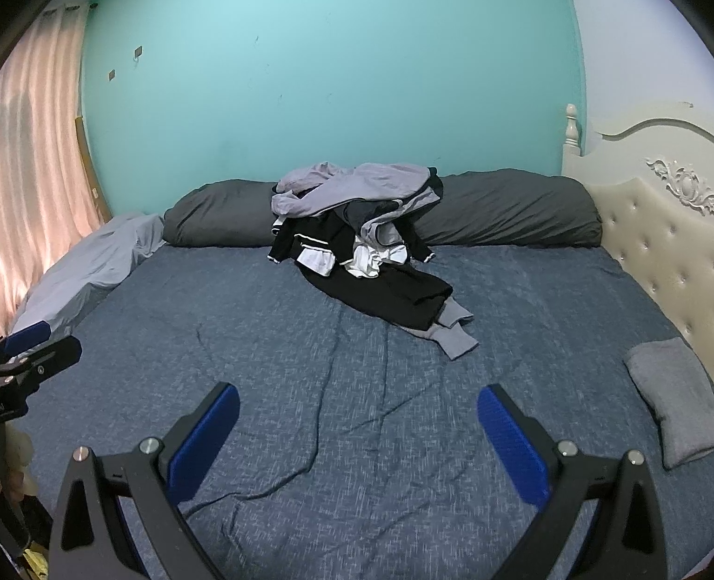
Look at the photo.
Query: Work out how far the point at <129, 263> is from the camera's viewpoint.
A: 99.9 centimetres
B: 209.5 centimetres
Result: A: 99.9 centimetres
Query: Which is closer to the camera if you compare the point at <358, 534> and the point at <264, 217>?
A: the point at <358, 534>
B: the point at <264, 217>
Result: A: the point at <358, 534>
Query: dist the point at <525, 108> to the point at <264, 217>?
A: 63.2 centimetres
B: 118.4 centimetres
C: 416.3 centimetres
D: 222.0 centimetres
Result: B: 118.4 centimetres
